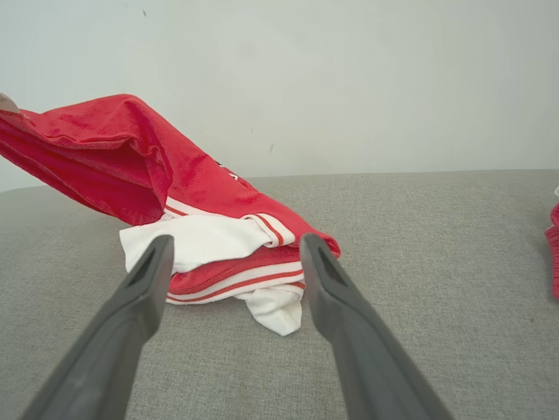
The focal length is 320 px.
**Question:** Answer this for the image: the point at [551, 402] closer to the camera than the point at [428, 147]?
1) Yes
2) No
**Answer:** 1)

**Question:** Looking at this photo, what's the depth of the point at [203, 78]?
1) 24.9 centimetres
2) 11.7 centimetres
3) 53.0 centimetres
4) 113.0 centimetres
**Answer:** 3)

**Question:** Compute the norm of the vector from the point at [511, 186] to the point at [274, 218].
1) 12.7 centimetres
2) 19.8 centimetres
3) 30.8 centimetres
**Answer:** 3)

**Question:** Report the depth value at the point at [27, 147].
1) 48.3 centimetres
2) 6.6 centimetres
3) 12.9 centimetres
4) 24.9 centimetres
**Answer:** 4)

